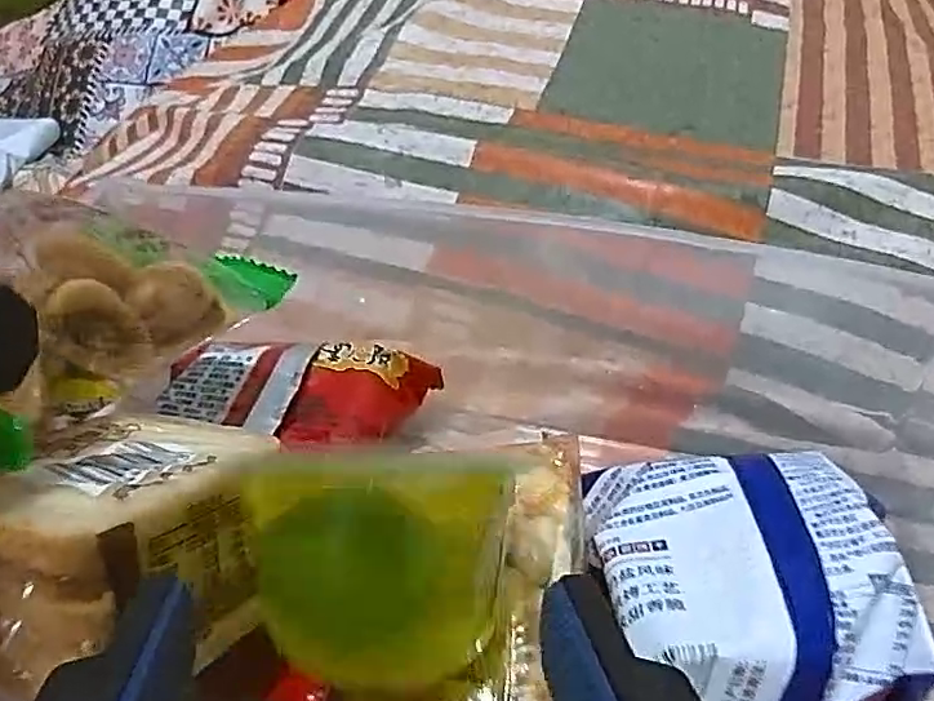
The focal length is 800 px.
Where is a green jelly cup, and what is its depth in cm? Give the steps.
Pixel: (373, 555)
Endpoints: (258, 573), (498, 575)
Size in the image = sqrt((498 - 258)^2 + (575 - 573)^2) = 240 px
True size: about 4.6 cm
Distance from the camera = focal length * true size / size in the image = 800 * 4.6 / 240 = 15.3 cm
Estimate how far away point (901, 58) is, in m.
0.317
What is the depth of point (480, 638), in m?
0.149
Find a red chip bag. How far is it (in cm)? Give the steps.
Pixel: (337, 391)
Endpoints: (163, 393), (427, 393)
Size in the image = 427 - 163 = 264 px
True size: about 7.8 cm
Distance from the camera = focal length * true size / size in the image = 800 * 7.8 / 264 = 23.6 cm
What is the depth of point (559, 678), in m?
0.105
